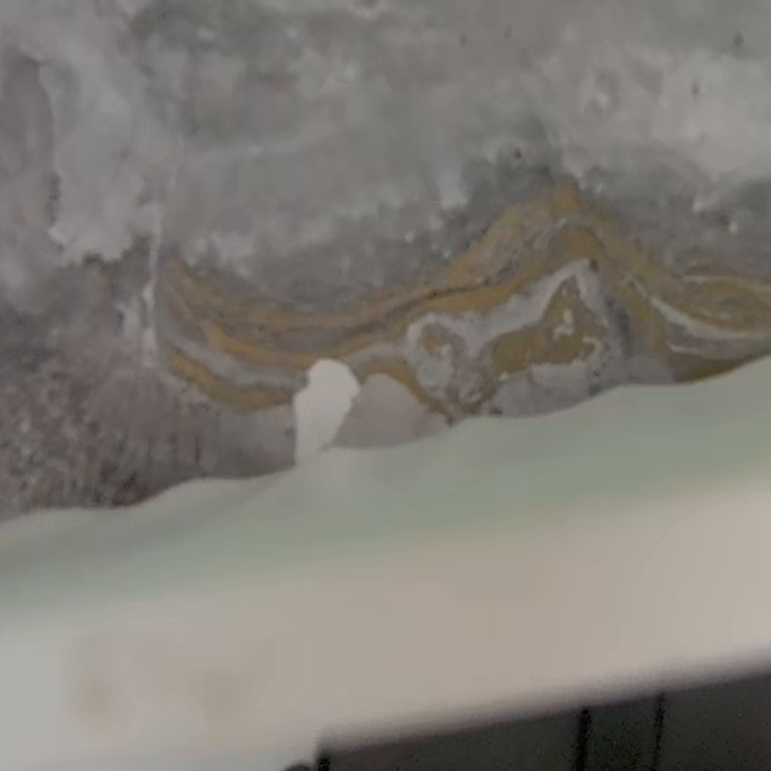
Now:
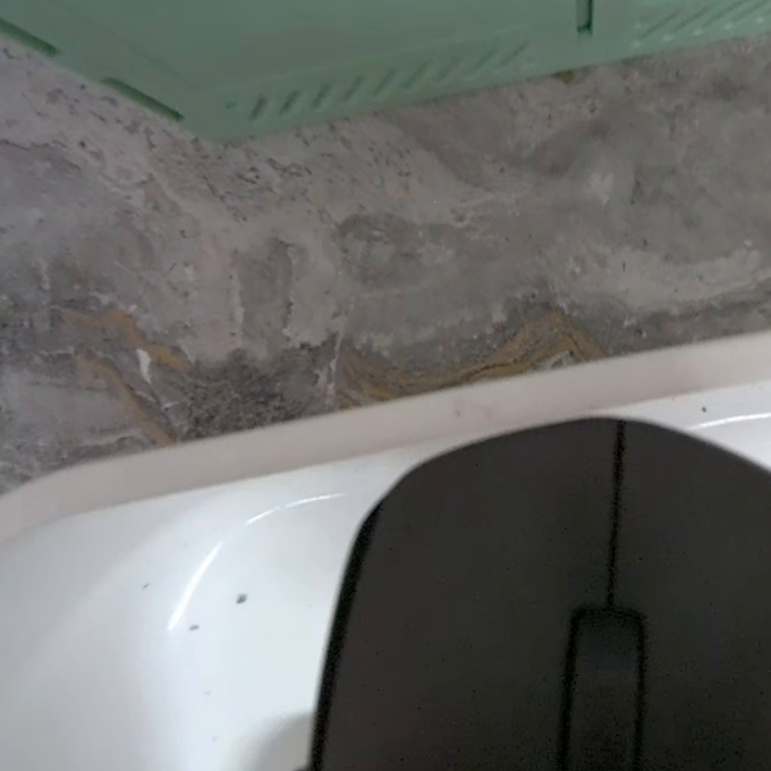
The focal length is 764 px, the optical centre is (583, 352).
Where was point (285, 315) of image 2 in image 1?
[49, 202]
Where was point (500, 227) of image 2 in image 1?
[449, 15]
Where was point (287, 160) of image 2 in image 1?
out of view
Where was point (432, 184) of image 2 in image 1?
out of view
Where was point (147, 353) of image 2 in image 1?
out of view
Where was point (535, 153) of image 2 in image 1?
out of view
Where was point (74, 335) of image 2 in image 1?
out of view
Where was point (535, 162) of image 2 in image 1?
out of view
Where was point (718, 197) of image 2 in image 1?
out of view
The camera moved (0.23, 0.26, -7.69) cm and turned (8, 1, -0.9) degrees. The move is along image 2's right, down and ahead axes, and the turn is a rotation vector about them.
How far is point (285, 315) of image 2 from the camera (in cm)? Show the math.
In image 1: (49, 202)
Lens distortion: small, but non-square pixels can throw off triangulation
Depth by eye ≈ 16.4 cm
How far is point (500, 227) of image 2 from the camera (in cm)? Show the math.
In image 1: (449, 15)
Lens distortion: small, but non-square pixels can throw off triangulation
Depth by eye ≈ 16.2 cm
